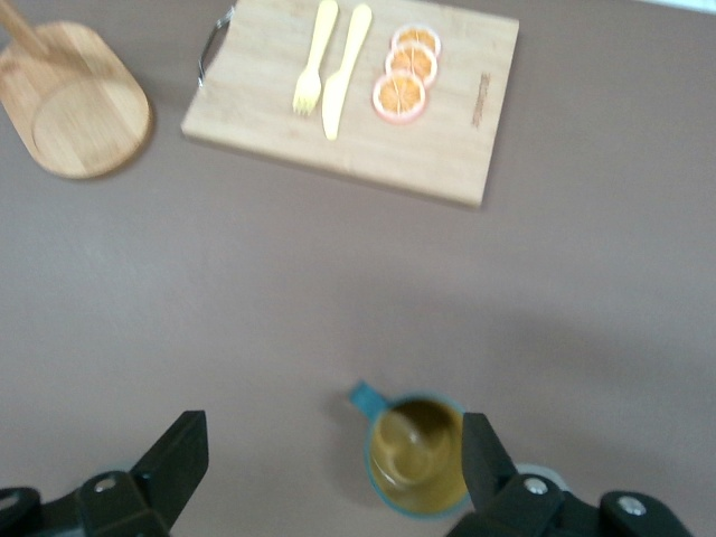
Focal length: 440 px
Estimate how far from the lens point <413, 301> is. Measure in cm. 42.7
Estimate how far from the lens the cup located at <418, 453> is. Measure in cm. 37.6
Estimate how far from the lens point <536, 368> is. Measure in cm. 40.8
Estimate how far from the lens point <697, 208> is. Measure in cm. 45.0
